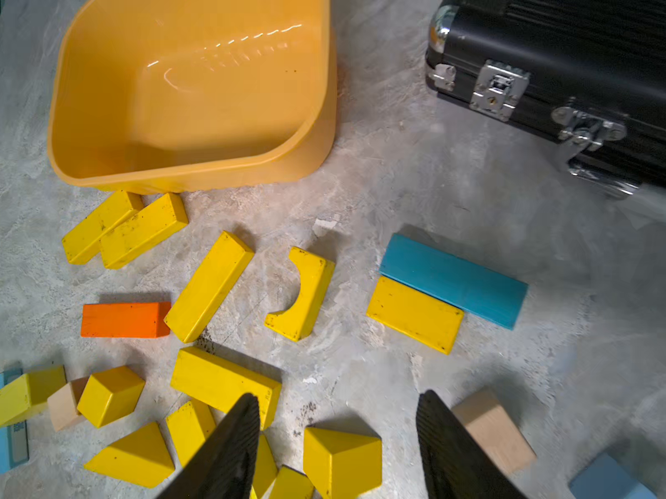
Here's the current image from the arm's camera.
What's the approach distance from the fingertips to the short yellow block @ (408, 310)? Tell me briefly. The axial distance from the jaws to the short yellow block @ (408, 310) is 92 millimetres.
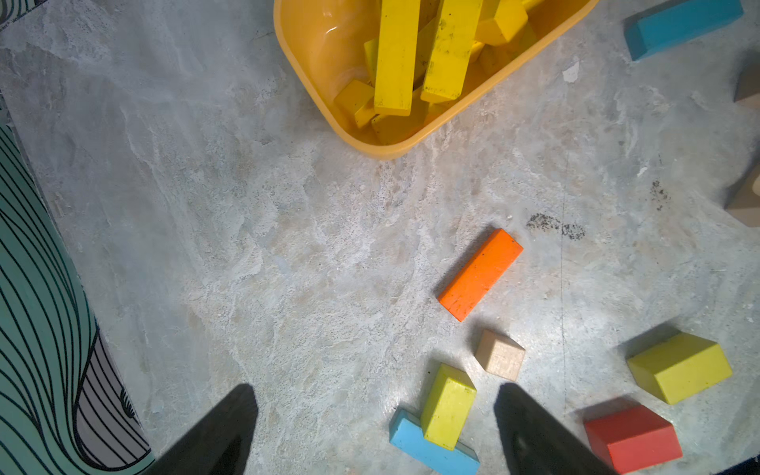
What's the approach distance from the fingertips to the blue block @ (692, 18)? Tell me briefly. The axial distance from the jaws to the blue block @ (692, 18) is 235 millimetres.
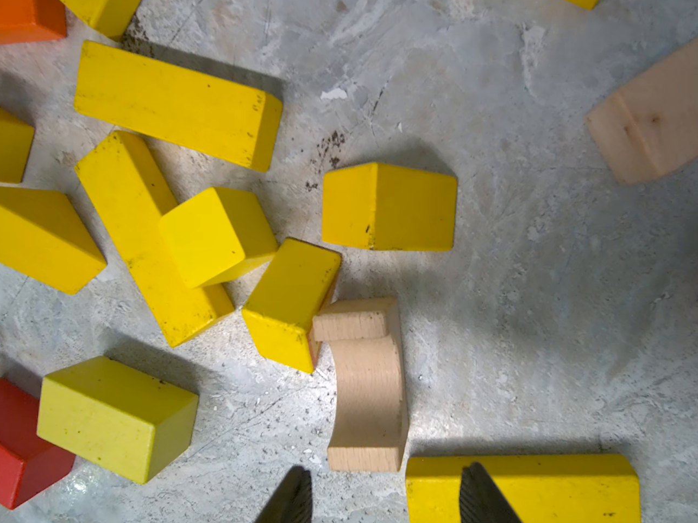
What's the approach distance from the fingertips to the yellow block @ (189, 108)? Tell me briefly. The axial distance from the jaws to the yellow block @ (189, 108) is 103 millimetres.
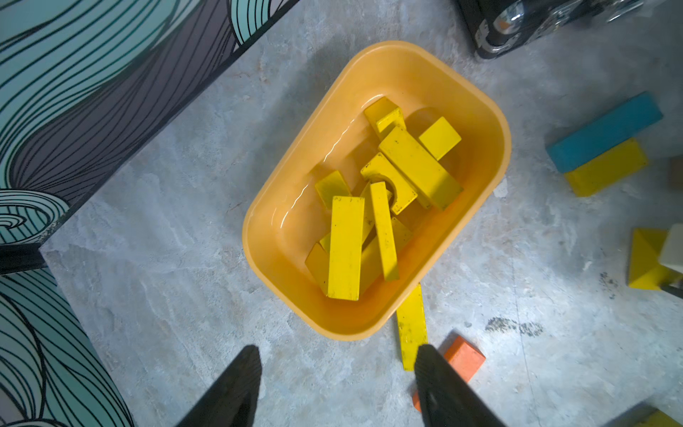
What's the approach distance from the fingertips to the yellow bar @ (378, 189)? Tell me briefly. The axial distance from the jaws to the yellow bar @ (378, 189) is 156 millimetres.
